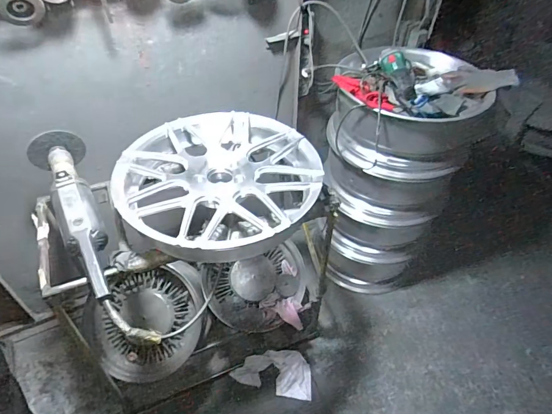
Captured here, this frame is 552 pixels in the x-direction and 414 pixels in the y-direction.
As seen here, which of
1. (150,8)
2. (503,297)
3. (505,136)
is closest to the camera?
(150,8)

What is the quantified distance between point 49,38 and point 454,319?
1540mm

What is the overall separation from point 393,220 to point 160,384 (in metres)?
0.960

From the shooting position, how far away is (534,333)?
1318mm

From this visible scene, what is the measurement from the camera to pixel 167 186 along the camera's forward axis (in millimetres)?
890

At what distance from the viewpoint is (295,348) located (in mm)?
1355

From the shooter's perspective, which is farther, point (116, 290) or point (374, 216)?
point (374, 216)

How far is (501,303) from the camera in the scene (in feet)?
4.653

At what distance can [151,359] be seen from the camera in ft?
3.749

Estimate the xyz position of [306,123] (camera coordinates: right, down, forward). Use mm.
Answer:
(122, -334, 1513)

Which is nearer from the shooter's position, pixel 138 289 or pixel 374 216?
pixel 138 289

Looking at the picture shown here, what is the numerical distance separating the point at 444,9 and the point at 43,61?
1736 mm

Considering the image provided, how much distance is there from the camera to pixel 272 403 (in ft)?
4.109

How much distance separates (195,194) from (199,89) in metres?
0.453

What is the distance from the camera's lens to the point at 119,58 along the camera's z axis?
40.07 inches

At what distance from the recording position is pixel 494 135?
1712 mm

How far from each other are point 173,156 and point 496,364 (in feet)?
4.103

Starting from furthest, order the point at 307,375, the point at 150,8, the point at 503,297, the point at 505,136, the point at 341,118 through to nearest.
the point at 505,136 → the point at 503,297 → the point at 307,375 → the point at 341,118 → the point at 150,8

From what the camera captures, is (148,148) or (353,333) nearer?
(148,148)

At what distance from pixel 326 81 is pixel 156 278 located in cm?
90.1

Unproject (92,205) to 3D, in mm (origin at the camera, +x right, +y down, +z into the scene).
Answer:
(-426, -4, 877)

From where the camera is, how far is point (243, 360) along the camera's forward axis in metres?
1.301

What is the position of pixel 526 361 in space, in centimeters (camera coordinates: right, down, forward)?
(83.6, 51.6, 128.0)
